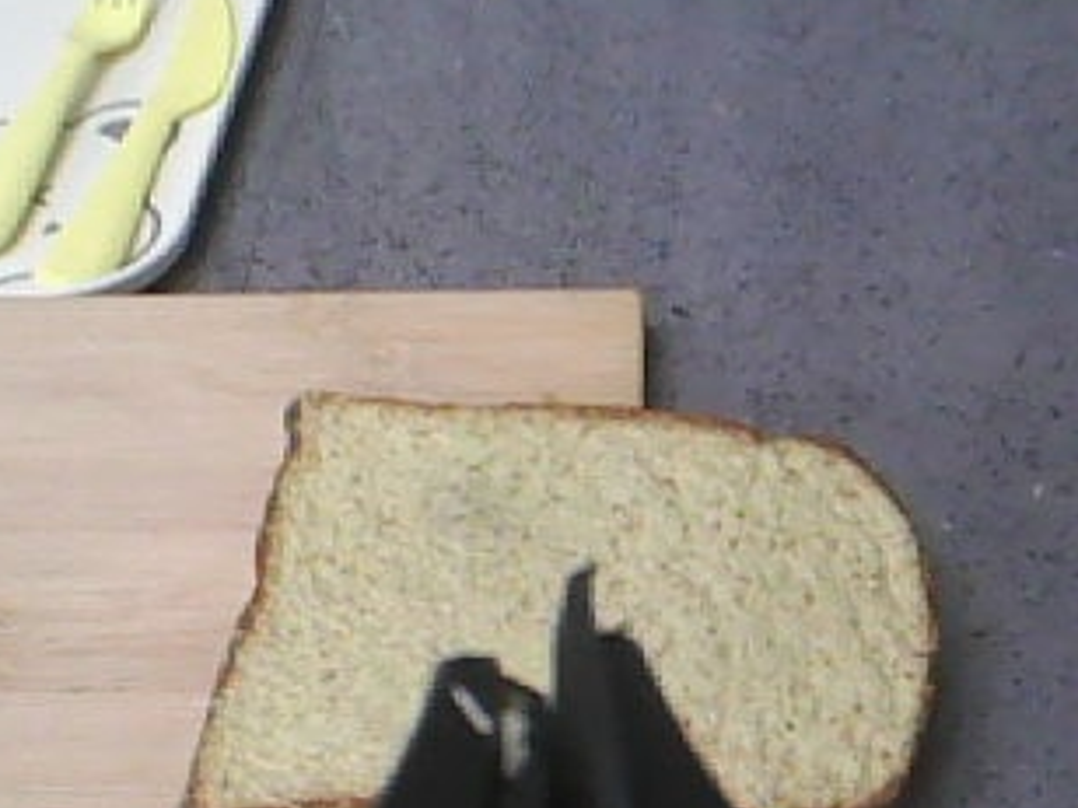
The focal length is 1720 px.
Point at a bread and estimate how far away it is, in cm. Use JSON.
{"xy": [425, 540], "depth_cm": 36.7}
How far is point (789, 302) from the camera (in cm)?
46.7
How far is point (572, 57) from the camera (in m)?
0.567
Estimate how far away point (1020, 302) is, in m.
0.461
